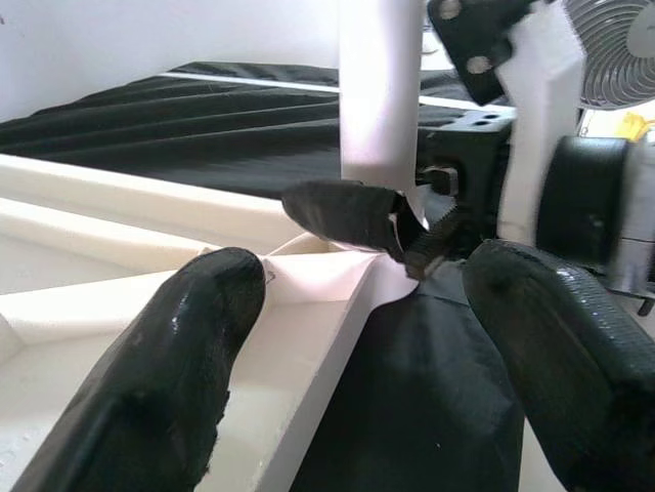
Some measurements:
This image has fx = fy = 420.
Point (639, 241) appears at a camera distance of 0.11 meters.
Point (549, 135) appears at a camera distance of 0.12 meters.
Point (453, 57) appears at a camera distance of 0.13 meters.
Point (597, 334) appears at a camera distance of 0.06 meters.
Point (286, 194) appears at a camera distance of 0.18 meters.
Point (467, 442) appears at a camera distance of 0.19 meters.
